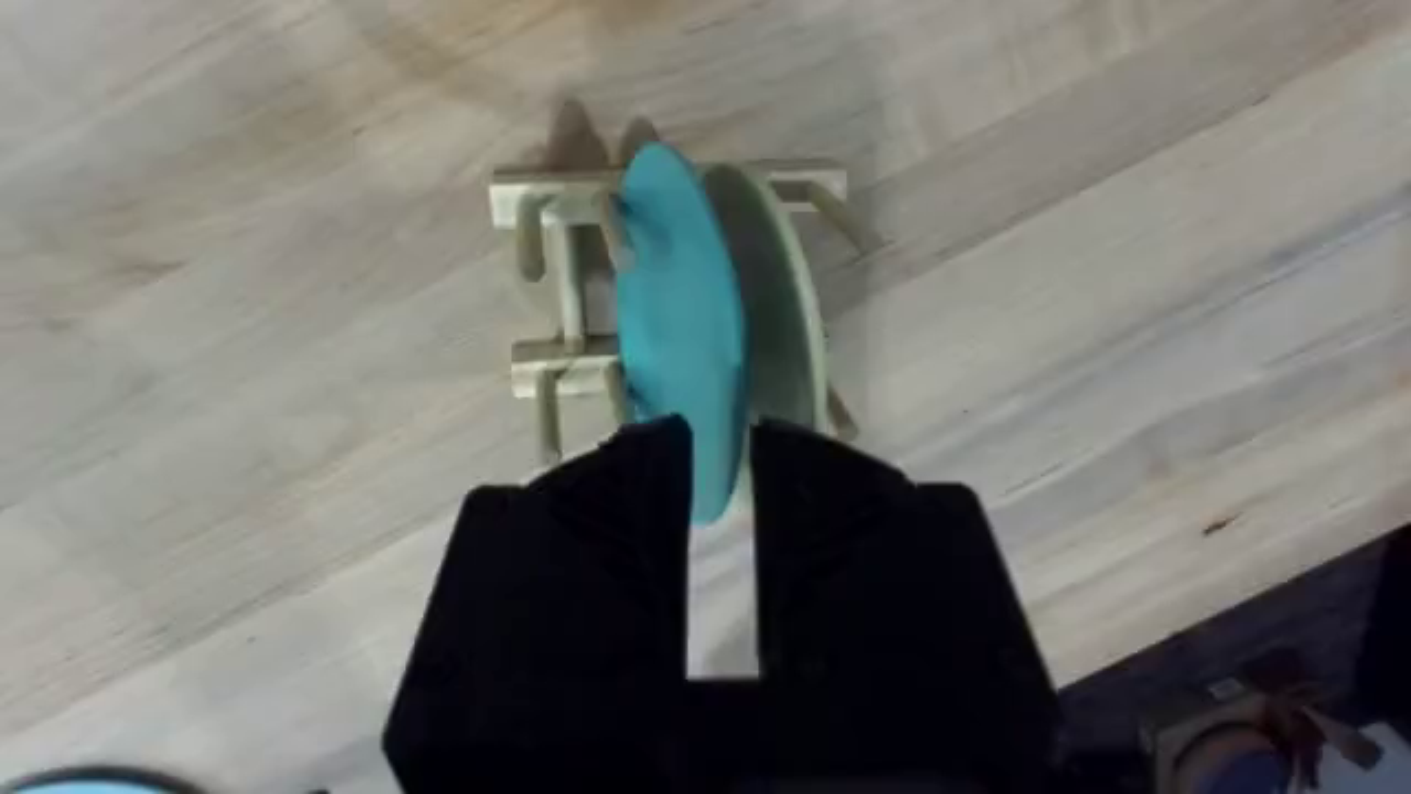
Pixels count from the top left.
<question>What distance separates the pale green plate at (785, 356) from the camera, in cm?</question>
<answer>22.0</answer>
